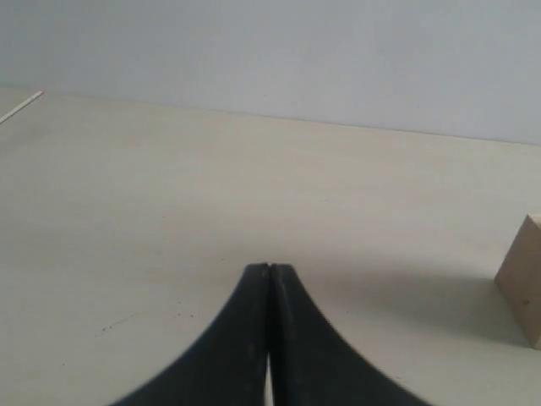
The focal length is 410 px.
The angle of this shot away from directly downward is 55°.
